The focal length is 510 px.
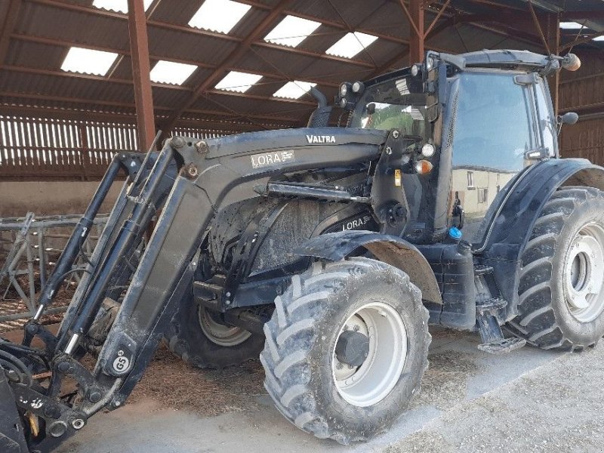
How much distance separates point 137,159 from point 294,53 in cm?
1306

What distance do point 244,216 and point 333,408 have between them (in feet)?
5.01

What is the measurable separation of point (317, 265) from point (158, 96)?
14910 mm

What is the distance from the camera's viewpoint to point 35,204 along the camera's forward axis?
16.2 m

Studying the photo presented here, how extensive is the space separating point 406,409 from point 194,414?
1.44 metres

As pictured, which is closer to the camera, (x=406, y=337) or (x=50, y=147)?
(x=406, y=337)

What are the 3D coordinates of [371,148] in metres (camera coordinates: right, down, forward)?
(0.53, -0.60, 3.91)

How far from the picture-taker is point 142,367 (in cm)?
280

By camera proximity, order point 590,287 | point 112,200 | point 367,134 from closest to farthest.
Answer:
1. point 367,134
2. point 590,287
3. point 112,200

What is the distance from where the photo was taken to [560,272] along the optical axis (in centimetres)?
410

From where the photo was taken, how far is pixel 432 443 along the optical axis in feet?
9.87

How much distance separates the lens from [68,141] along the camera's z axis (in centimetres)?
1733

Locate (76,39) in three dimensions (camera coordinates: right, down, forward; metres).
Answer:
(-5.50, -4.56, 12.52)

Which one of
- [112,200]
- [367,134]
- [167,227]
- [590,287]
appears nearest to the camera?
[167,227]

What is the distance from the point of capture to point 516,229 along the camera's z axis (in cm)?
409

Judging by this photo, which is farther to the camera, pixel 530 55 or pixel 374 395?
pixel 530 55

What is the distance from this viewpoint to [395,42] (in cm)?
1711

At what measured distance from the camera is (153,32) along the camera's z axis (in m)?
12.9

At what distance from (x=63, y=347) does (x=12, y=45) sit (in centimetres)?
1205

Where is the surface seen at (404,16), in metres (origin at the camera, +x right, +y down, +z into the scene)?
(3.03, -6.21, 15.20)

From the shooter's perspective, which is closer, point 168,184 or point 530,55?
point 168,184

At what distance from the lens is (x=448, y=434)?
3117 millimetres

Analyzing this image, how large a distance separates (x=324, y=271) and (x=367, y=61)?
52.3 ft
